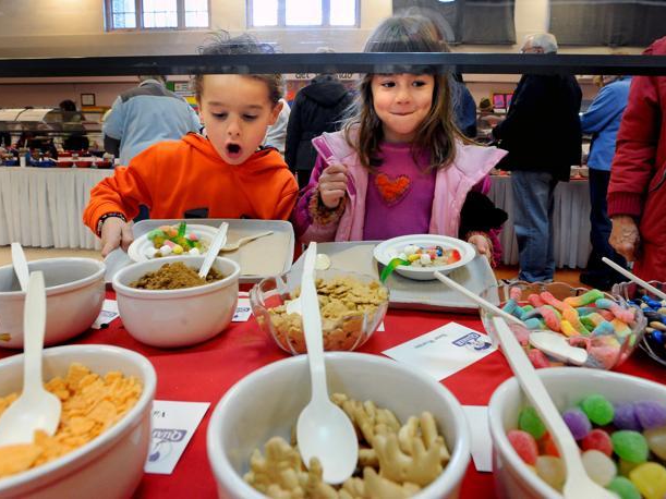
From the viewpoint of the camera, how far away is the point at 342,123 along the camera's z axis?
1456 millimetres

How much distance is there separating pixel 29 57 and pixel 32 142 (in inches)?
142

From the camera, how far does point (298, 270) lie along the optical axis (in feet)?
2.57

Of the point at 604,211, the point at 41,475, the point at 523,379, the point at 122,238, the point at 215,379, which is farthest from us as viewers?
the point at 604,211

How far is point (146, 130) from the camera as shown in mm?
2360

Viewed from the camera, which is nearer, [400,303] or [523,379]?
[523,379]

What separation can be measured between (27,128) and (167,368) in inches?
123

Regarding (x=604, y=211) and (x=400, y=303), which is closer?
(x=400, y=303)

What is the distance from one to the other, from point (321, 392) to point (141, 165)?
1.20 metres

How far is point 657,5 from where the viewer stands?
0.51m

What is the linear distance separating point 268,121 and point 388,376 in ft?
3.25

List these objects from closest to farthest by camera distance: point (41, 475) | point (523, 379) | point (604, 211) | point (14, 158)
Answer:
point (41, 475), point (523, 379), point (604, 211), point (14, 158)

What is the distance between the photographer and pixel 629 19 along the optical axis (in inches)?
19.4

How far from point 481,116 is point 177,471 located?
391cm

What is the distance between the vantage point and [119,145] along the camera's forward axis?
8.35 ft

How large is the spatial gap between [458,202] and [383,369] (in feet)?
2.84

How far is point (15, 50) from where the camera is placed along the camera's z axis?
1.62ft

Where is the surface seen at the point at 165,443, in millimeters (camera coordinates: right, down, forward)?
(-156, 180, 443)

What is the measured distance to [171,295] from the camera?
1.94 ft

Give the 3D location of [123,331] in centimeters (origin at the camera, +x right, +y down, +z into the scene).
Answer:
(-30, 12, 70)

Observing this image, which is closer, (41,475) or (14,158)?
(41,475)

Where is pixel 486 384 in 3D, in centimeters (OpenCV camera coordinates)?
(18, 16, 56)

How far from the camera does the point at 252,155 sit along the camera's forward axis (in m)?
1.42
